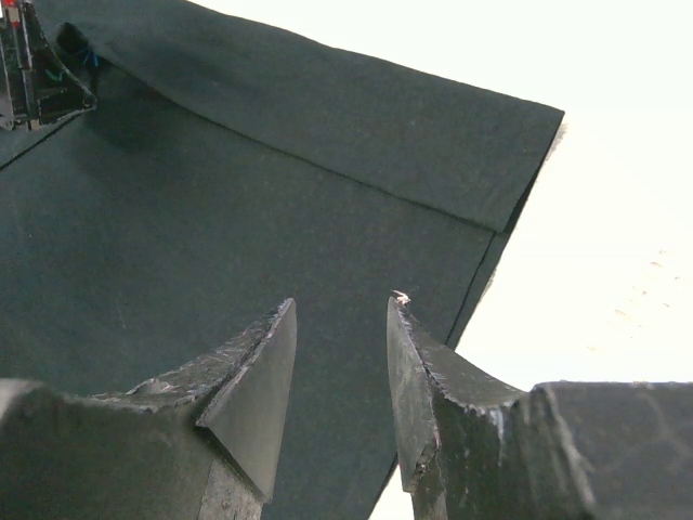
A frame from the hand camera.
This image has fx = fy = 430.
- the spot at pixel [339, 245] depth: 0.333 m.
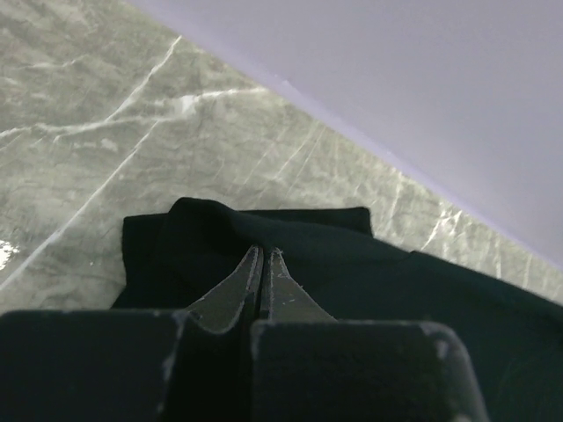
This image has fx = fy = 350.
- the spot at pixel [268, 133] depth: 0.252 m.
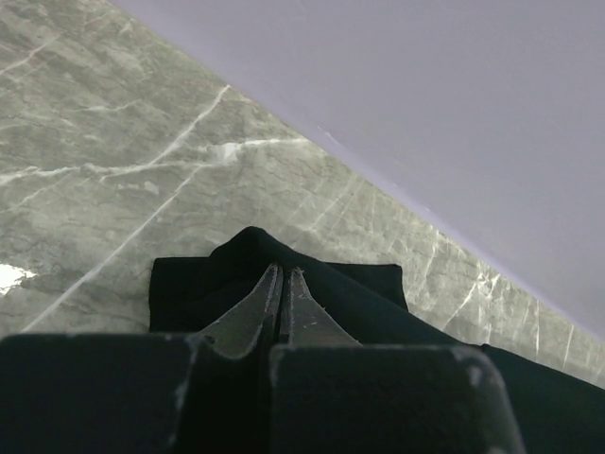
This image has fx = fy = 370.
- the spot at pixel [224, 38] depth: 0.228 m.
